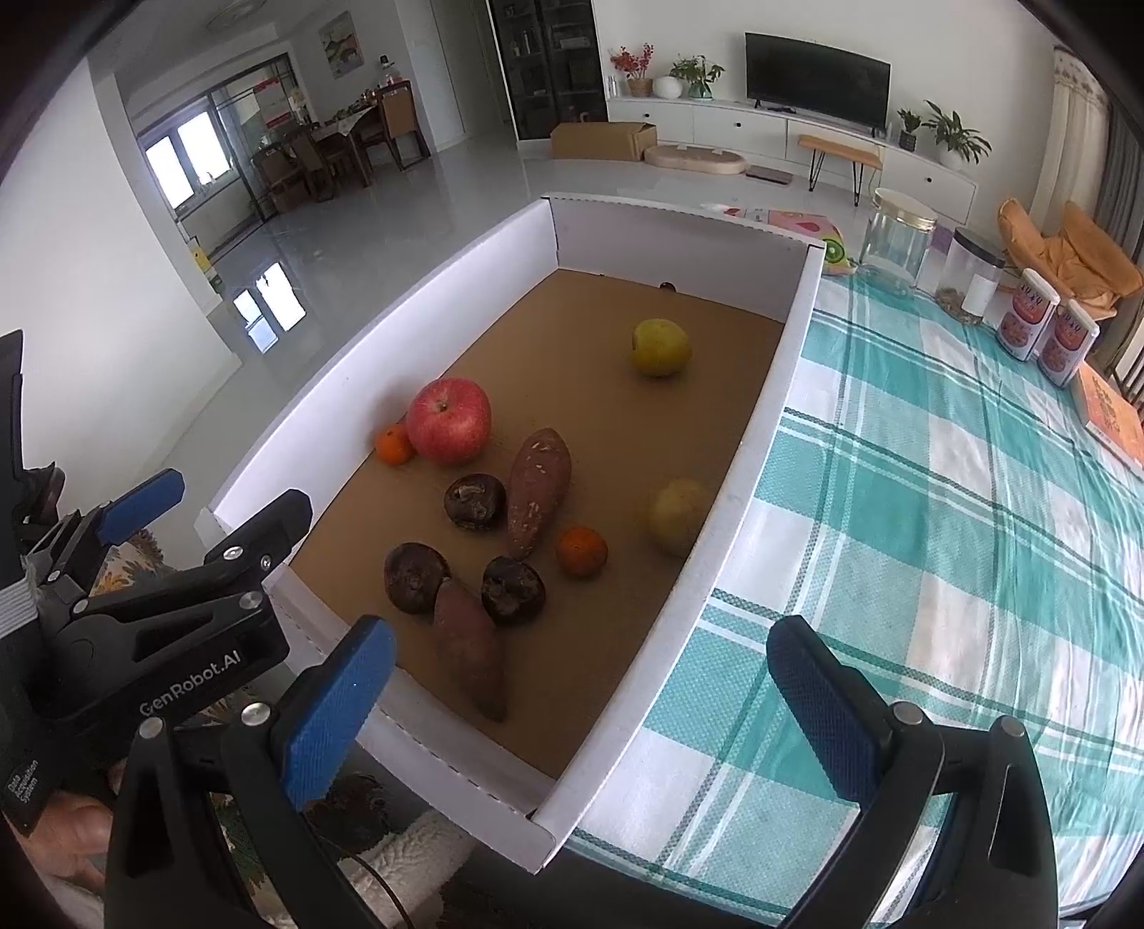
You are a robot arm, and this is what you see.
Is the yellow fruit at (661, 346) or the sweet potato at (542, 469) the nearer one?
sweet potato

Compared to 0.071 meters, is the yellow fruit at (661, 346) wider? Write 1 for yes and 0 for no.
0

